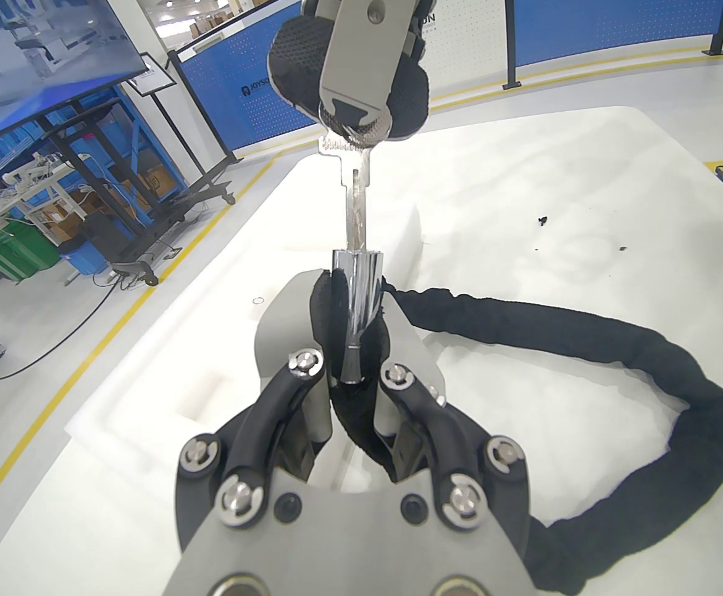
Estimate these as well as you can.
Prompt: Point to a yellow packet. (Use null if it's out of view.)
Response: null

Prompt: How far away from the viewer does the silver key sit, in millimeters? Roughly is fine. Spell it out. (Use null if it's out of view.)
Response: one hundred eight millimetres

